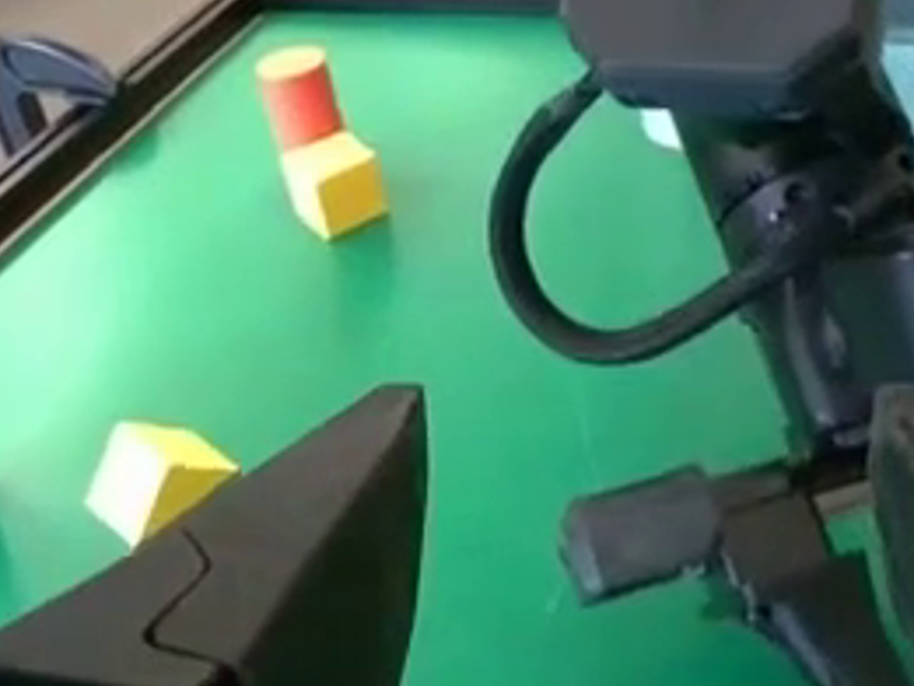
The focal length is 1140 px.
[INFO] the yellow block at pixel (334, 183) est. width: 0.040 metres.
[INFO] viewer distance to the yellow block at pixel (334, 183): 0.463 metres.
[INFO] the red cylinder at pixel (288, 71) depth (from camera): 0.471 metres.
